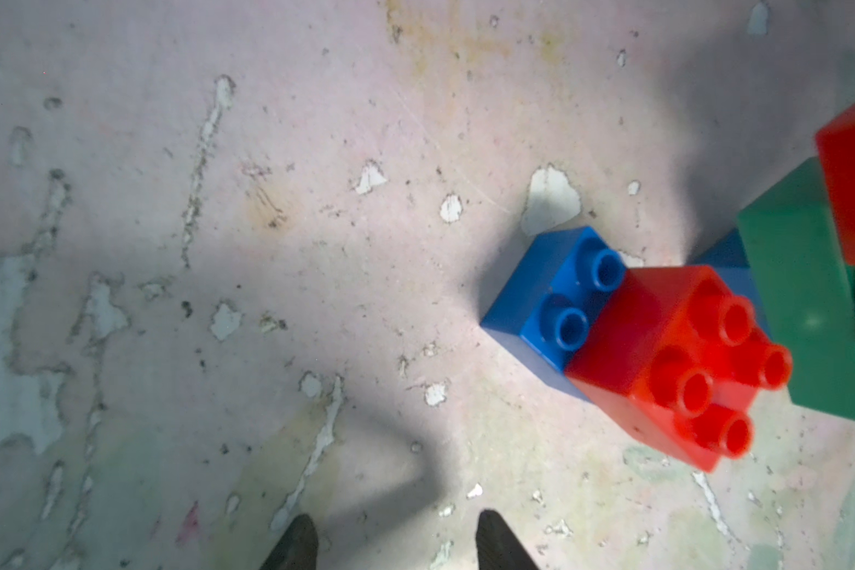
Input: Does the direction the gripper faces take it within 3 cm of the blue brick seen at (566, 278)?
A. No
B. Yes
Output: A
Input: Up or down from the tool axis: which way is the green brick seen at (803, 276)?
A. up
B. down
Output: A
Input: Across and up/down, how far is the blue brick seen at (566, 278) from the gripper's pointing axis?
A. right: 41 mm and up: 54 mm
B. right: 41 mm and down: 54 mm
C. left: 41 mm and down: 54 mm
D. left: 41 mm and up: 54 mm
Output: A
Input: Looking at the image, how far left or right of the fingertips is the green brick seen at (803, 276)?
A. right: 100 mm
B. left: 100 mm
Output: A
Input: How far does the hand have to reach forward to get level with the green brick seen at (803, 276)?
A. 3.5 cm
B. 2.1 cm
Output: B
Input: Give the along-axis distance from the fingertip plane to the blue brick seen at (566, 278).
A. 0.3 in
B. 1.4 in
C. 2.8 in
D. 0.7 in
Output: D
